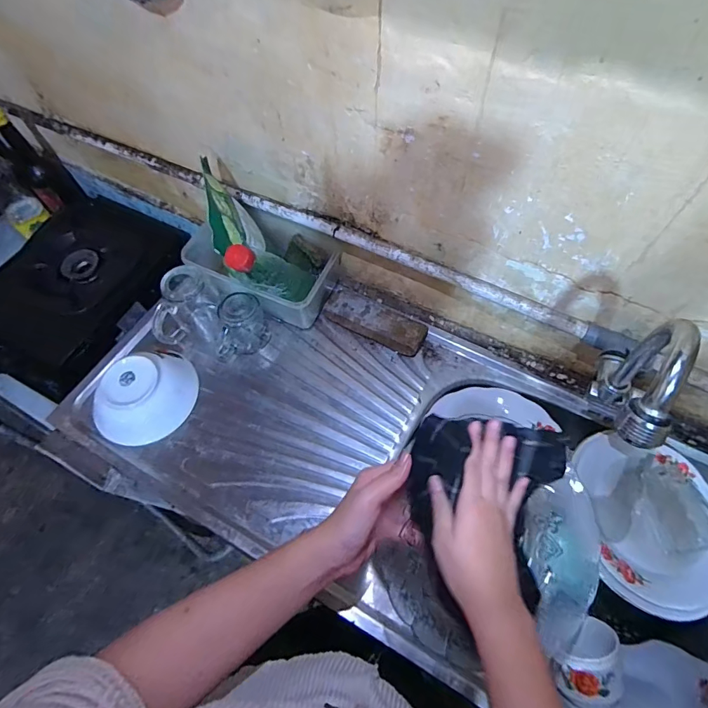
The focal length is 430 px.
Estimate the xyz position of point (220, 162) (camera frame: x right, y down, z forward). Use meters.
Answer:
(-0.220, -0.321, 0.704)

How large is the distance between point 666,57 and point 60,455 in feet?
2.770

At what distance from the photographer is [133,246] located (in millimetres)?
863

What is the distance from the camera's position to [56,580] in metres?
1.319

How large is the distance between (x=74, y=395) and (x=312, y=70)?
1.941 ft

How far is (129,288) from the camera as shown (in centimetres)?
84.8

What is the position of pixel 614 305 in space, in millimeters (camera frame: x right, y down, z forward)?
(337, -65, 538)

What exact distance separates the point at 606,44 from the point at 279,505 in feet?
2.057

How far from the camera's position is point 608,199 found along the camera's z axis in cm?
42.4

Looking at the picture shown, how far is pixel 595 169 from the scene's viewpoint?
1.331 ft

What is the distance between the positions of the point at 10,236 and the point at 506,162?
1.193 m

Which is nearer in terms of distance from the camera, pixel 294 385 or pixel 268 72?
pixel 268 72

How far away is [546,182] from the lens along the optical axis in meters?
0.443

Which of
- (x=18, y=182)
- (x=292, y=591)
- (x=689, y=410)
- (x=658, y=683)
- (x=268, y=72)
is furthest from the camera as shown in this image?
(x=18, y=182)

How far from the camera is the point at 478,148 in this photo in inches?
17.82

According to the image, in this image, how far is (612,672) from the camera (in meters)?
0.514

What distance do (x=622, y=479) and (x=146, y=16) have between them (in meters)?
0.879

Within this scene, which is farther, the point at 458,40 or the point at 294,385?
the point at 294,385

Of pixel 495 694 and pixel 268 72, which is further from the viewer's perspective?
pixel 268 72

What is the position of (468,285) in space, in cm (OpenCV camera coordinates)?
(16.6, -10.1, 60.5)

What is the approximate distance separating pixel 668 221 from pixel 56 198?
3.909ft

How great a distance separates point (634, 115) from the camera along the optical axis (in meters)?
0.352

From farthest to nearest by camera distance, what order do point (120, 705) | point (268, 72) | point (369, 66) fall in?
point (268, 72), point (369, 66), point (120, 705)
